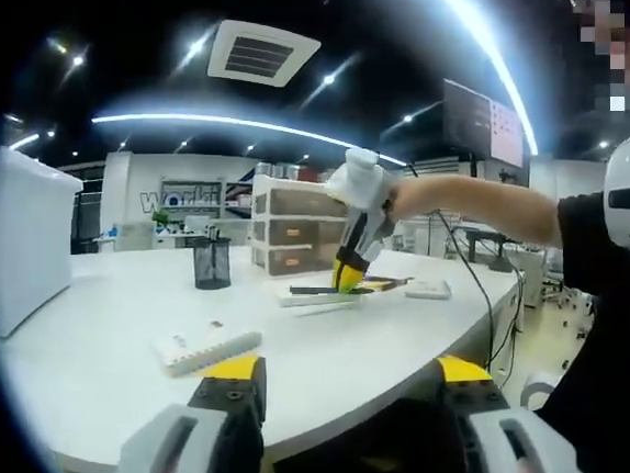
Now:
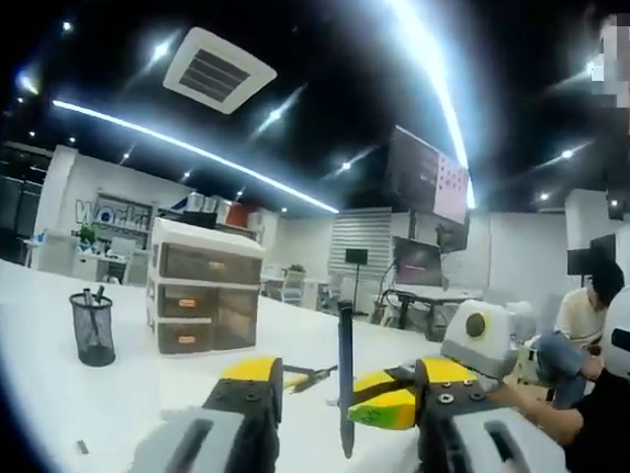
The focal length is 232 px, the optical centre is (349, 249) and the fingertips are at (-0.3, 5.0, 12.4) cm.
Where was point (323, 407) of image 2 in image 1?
[404, 298]
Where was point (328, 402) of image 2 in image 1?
[408, 295]
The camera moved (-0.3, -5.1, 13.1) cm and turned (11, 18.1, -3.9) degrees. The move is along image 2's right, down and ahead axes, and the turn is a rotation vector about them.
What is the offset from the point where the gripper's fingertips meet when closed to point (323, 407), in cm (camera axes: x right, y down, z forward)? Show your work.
In image 1: (404, 298)
Lens distortion: too large to triangulate
Estimated depth ≈ 26.8 cm
Right of the camera ≈ -3.7 cm
Down from the camera ≈ 22.1 cm
From the fingertips = (right, down, depth) − fingertips = (-3.7, 22.1, 26.8) − (-0.3, 5.0, 12.4) = (-3.4, 17.1, 14.4) cm
Is that point where the fingertips would close? no
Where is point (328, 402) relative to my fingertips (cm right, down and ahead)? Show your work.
In image 1: (408, 295)
Lens distortion: too large to triangulate
Estimated depth ≈ 28.2 cm
Right of the camera ≈ -3.0 cm
Down from the camera ≈ 22.1 cm
From the fingertips = (right, down, depth) − fingertips = (-3.0, 22.1, 28.2) − (-0.3, 5.0, 12.4) = (-2.7, 17.1, 15.8) cm
Is that point where the fingertips would close? no
